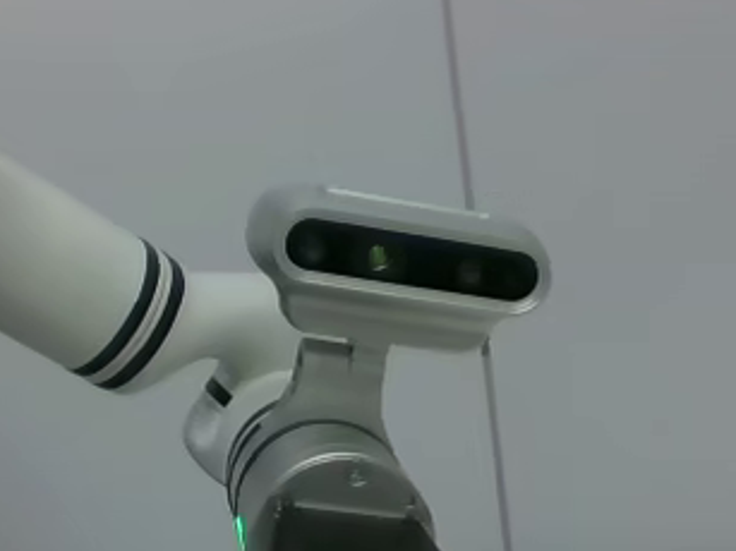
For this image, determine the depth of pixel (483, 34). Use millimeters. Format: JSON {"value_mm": 877}
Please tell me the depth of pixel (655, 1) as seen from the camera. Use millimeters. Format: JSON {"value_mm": 874}
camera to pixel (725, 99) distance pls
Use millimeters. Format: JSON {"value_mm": 879}
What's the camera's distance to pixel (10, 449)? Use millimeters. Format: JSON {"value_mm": 871}
